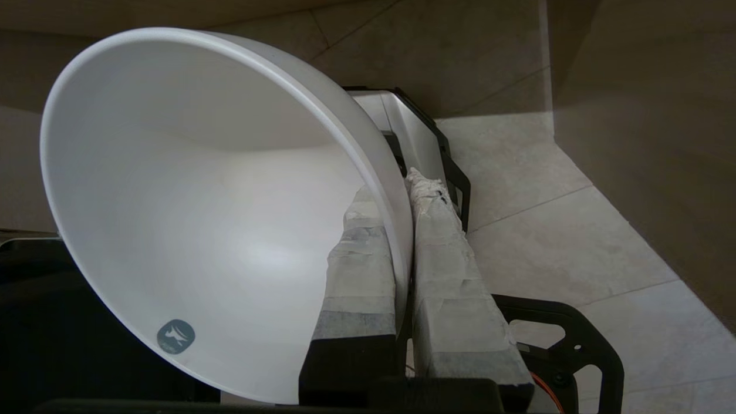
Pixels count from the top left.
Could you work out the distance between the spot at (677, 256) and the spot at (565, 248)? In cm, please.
81.5 centimeters.
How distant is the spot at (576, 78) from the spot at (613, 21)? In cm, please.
22.4 centimeters.
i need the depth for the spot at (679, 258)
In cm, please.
33.3 centimeters.
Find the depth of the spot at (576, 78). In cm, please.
66.0 centimeters.
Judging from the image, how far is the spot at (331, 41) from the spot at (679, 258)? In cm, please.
98.8 centimeters.
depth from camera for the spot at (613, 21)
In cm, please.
44.8 centimeters.
